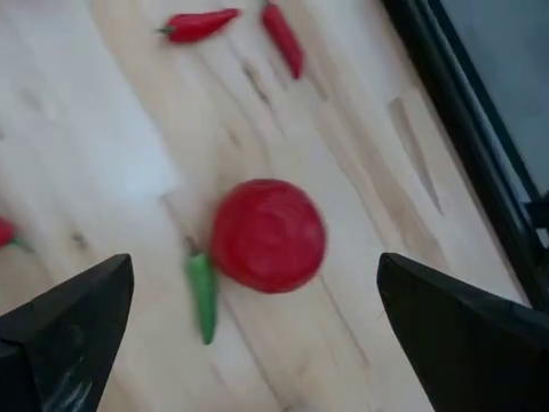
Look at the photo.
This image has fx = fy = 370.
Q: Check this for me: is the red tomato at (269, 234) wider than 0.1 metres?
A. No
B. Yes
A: A
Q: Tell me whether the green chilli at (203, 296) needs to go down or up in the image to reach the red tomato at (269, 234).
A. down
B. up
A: B
